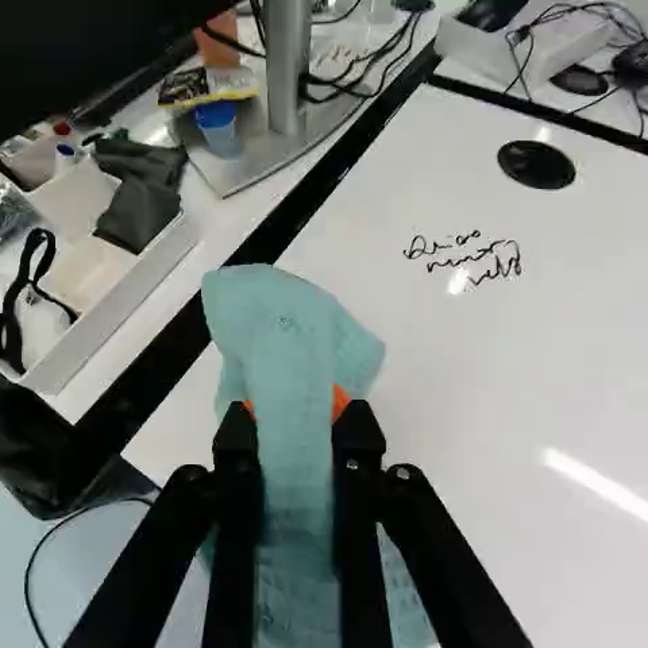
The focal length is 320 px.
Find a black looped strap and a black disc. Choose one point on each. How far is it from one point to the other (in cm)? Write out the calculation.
Black looped strap: pixel (4, 330), depth ≈ 34.8 cm
Black disc: pixel (535, 165), depth ≈ 37.9 cm
Gap across the image ≈ 63.8 cm
Depth gap = 37.9 - 34.8 = 3.1 cm
Straight-line distance = sqrt(gap across the image^2 + depth gap^2) = sqrt(63.8^2 + 3.1^2) = 63.9 cm
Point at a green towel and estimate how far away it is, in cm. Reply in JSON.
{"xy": [286, 338], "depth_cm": 13.6}
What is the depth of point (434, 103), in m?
0.44
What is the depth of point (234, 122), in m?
0.46
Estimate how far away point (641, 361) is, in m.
0.27
